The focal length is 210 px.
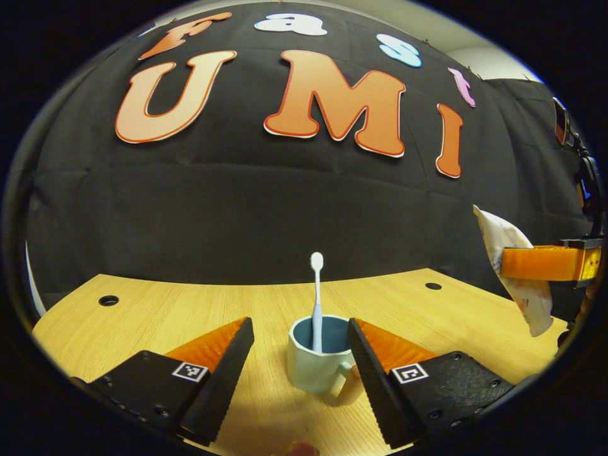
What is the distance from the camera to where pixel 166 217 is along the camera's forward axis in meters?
0.39

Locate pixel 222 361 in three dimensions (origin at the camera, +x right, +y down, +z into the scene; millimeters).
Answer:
(-42, 77, 76)

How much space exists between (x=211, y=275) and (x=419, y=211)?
659 millimetres

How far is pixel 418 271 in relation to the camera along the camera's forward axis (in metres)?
0.68

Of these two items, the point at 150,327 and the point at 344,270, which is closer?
the point at 150,327

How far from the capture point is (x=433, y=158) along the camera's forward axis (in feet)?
1.78

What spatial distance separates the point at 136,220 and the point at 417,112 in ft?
2.87

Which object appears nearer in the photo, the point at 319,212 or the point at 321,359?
the point at 321,359

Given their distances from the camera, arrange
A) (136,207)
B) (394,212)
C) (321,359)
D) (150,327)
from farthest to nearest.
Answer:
(394,212)
(136,207)
(150,327)
(321,359)

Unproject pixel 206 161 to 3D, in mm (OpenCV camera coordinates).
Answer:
(-211, -168, 385)

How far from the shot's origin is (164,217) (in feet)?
1.27

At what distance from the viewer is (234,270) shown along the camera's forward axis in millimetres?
474

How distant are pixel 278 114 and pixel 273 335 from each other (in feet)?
1.67

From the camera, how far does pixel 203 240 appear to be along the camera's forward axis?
17.02 inches

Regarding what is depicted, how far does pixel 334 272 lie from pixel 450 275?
68.6 cm

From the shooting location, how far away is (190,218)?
1.343 feet

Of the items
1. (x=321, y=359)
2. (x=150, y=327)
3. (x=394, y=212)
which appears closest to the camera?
(x=321, y=359)

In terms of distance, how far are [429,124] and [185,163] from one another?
738 millimetres

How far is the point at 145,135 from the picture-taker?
0.31 m

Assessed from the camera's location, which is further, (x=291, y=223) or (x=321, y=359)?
(x=291, y=223)

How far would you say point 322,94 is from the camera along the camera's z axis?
389 mm

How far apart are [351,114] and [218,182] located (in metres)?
0.37

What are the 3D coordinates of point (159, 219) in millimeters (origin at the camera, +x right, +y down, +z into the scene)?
(-336, -26, 384)
